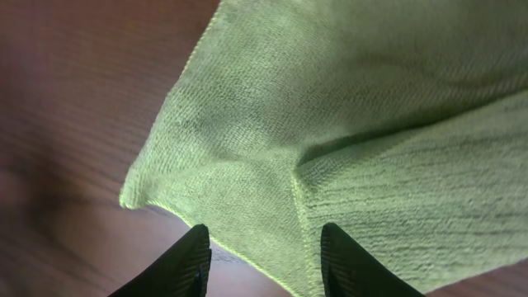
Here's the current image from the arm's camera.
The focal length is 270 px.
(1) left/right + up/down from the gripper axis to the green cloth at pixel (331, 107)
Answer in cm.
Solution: Right by 3.8 cm, up by 3.0 cm
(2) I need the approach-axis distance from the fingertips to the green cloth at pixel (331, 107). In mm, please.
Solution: Approximately 71 mm
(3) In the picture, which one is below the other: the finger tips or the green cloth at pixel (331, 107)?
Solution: The finger tips
